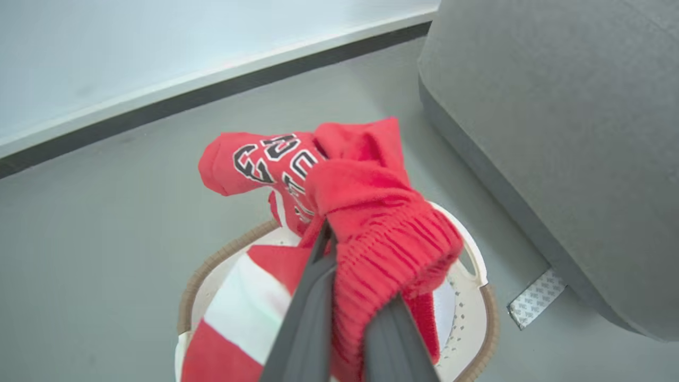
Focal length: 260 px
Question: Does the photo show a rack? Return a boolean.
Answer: false

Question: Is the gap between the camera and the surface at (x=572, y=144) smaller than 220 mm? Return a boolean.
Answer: false

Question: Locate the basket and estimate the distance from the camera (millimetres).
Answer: (x=211, y=265), 269 mm

